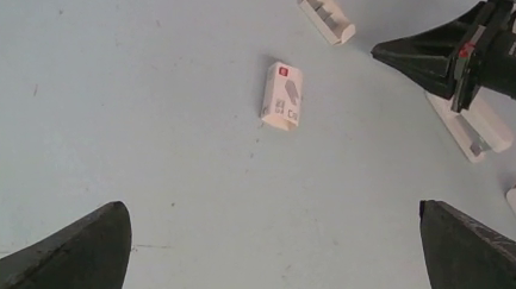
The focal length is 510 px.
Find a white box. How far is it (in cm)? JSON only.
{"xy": [283, 93], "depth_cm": 44.5}
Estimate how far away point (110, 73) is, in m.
0.382
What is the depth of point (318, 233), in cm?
44.1
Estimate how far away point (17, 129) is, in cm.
33.3
